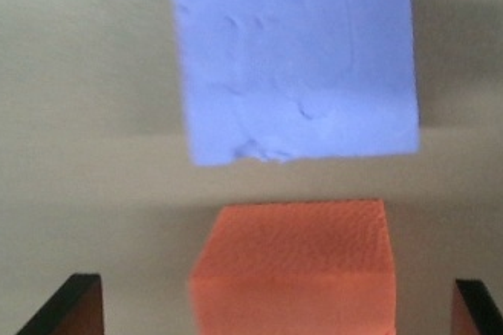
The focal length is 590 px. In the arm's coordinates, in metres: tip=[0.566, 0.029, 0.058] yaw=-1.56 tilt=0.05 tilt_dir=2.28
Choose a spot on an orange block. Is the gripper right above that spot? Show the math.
Orange block: at (291, 279)
Going straight down, the gripper lands at: (278, 307)
Offset right in the image ≈ 0.004 m
Offset up in the image ≈ 0.008 m
Image right, in the arm's axes = (cos(yaw), sin(yaw)) = (cos(-1.56), sin(-1.56)) = (0.011, -1.000)
Image up, in the arm's axes = (-sin(yaw), cos(yaw)) = (1.000, 0.011)
Move = offset right × image right + offset up × image up = 0.004 × (0.011, -1.000) + 0.008 × (1.000, 0.011) = (0.008, -0.004) m
New position = tip + move = (0.566, 0.029) + (0.008, -0.004) = (0.574, 0.025) m
Distance to move = √(0.008² + (-0.004)²) = 0.009 m
Lined up (within 0.02 m)? 0.009 < 0.02, so yes
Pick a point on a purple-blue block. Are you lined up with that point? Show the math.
Purple-blue block: at (295, 23)
Going straight down, the gripper lands at: (278, 307)
Offset right in the image ≈ 0.007 m
Offset up in the image ≈ 0.079 m
Image right, in the arm's axes = (cos(yaw), sin(yaw)) = (cos(-1.56), sin(-1.56)) = (0.011, -1.000)
Image up, in the arm's axes = (-sin(yaw), cos(yaw)) = (1.000, 0.011)
Move = offset right × image right + offset up × image up = 0.007 × (0.011, -1.000) + 0.079 × (1.000, 0.011) = (0.079, -0.006) m
New position = tip + move = (0.566, 0.029) + (0.079, -0.006) = (0.645, 0.023) m
Distance to move = √(0.079² + (-0.006)²) = 0.079 m
Lined up (within 0.02 m)? 0.079 ≥ 0.02, so no
